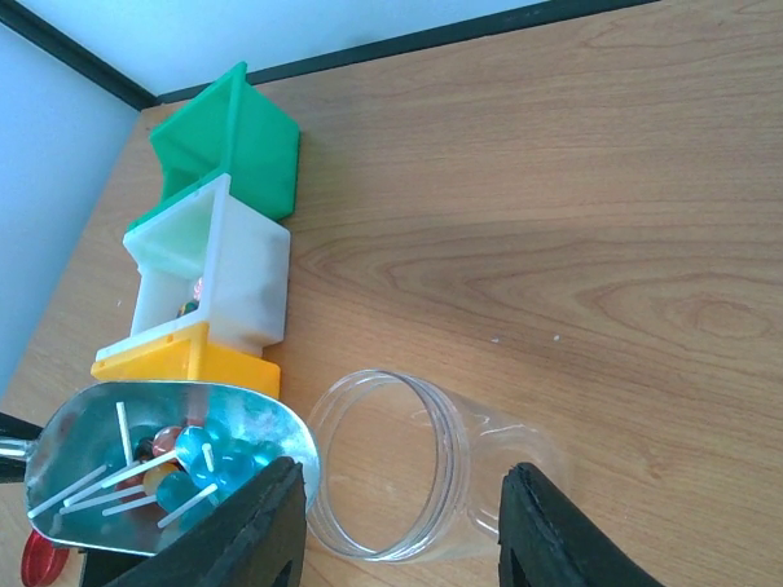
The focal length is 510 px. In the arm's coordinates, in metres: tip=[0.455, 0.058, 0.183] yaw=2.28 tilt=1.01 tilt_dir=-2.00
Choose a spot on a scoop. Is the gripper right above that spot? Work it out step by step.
Scoop: at (80, 438)
Where the gripper would land: (625, 520)
Error right in the image ≈ -0.154 m
Error up in the image ≈ 0.024 m
Image right, in the arm's axes = (cos(yaw), sin(yaw)) = (cos(2.28), sin(2.28)) = (-0.651, 0.759)
Image up, in the arm's axes = (-sin(yaw), cos(yaw)) = (-0.759, -0.651)
Move = error right · image right + error up · image up = -0.154 · (-0.651, 0.759) + 0.024 · (-0.759, -0.651) = (0.082, -0.133) m
New position = tip + move = (0.455, 0.058) + (0.082, -0.133) = (0.537, -0.075) m
Length of the move = √(0.082² + (-0.133)²) = 0.156 m
Lined up (within 0.02 m)? 0.156 ≥ 0.02, so no
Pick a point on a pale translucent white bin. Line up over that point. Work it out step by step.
Pale translucent white bin: at (212, 233)
Where the gripper would land: (625, 520)
Error right in the image ≈ -0.226 m
Error up in the image ≈ 0.186 m
Image right, in the arm's axes = (cos(yaw), sin(yaw)) = (cos(2.28), sin(2.28)) = (-0.651, 0.759)
Image up, in the arm's axes = (-sin(yaw), cos(yaw)) = (-0.759, -0.651)
Move = error right · image right + error up · image up = -0.226 · (-0.651, 0.759) + 0.186 · (-0.759, -0.651) = (0.006, -0.293) m
New position = tip + move = (0.455, 0.058) + (0.006, -0.293) = (0.461, -0.235) m
Length of the move = √(0.006² + (-0.293)²) = 0.293 m
Lined up before the move (within 0.02 m)? 0.293 ≥ 0.02, so no
